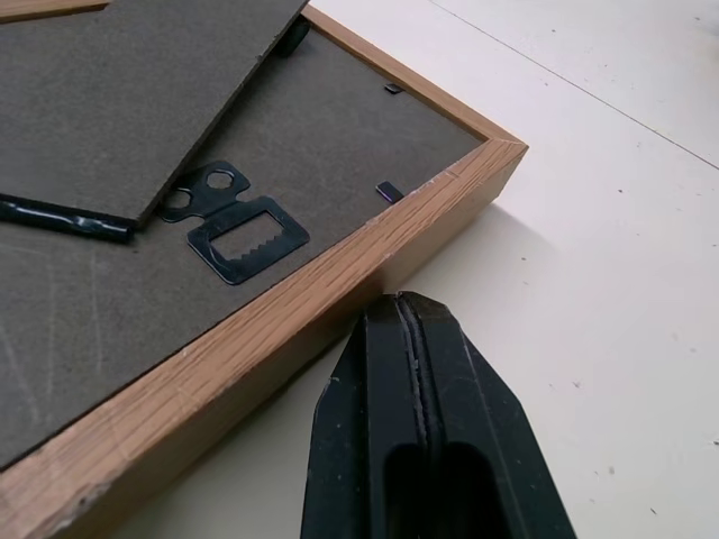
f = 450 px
Estimate the distance from the camera to the spot at pixel [363, 246]. Give it in cm.
9.0 centimeters
Distance from camera to the spot at pixel [543, 225]: does it exceed 8.6 centimeters? True or false?
True
How far does the spot at pixel [36, 84] lie from the point of view of this shot (cm)?
10.3 centimeters
Find the distance between the spot at pixel [251, 53] and the camera. Give it in cm.
12.6 centimeters
Need depth of the spot at pixel [319, 436] from the camera. Give it in cm.
6.3 centimeters
Camera-to-spot at pixel [573, 401] range (cm)?
10.4 centimeters
Depth estimate for the spot at pixel [78, 212], please. Give it in cm.
8.3 centimeters
Now find how far the spot at pixel [573, 401] is from the spot at pixel [319, 436]. Give it in cm.
7.1 centimeters
